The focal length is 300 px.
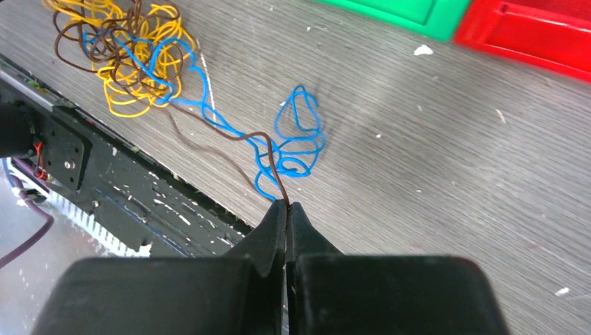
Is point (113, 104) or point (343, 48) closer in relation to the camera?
point (343, 48)

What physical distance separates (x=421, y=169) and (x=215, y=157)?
177 mm

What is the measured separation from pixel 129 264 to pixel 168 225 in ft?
1.026

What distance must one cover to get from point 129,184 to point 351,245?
0.245 metres

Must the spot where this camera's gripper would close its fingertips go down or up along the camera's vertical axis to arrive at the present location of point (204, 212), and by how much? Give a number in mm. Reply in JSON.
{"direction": "down", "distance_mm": 23}

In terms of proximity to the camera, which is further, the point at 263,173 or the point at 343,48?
the point at 263,173

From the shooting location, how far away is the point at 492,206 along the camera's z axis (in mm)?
204

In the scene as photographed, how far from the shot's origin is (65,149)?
0.344 m

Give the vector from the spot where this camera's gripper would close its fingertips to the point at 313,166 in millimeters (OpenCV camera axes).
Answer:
(20, -22, 97)

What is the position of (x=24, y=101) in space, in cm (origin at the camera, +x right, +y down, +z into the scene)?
(-32.0, -8.3, 35.6)

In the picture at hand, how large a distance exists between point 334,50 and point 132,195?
0.261m

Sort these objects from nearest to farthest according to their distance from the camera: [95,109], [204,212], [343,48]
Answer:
[343,48]
[204,212]
[95,109]

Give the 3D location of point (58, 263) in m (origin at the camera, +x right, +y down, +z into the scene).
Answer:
(-0.319, 0.126, 0.408)

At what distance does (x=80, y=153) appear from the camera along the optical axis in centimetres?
33.6

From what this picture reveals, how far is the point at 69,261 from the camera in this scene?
39.7cm

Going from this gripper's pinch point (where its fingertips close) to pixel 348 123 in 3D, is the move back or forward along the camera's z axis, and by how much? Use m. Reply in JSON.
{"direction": "forward", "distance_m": 0.079}

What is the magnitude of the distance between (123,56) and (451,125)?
28.4 centimetres

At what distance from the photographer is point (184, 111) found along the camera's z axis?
28.2 cm

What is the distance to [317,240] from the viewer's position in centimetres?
9.3

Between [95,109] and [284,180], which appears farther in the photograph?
[95,109]

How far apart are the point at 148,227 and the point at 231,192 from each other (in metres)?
0.118

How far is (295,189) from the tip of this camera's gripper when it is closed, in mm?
107

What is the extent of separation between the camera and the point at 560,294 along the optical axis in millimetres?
200

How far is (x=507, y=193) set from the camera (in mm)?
199

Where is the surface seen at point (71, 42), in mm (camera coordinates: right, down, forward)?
(-235, -137, 318)

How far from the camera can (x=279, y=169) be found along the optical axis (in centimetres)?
25.7

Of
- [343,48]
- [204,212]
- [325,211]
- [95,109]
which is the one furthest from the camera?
[95,109]
